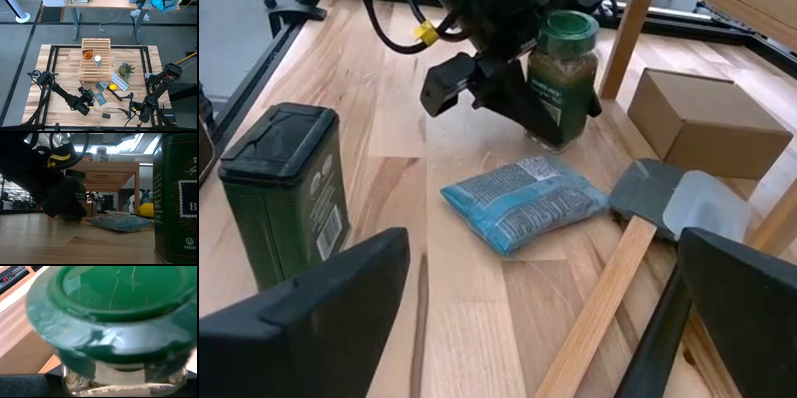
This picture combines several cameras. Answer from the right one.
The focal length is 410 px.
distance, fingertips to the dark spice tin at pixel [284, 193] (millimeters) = 117
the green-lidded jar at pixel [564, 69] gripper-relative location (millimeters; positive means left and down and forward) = -27, -29, +199
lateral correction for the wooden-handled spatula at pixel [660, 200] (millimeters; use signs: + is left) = -96
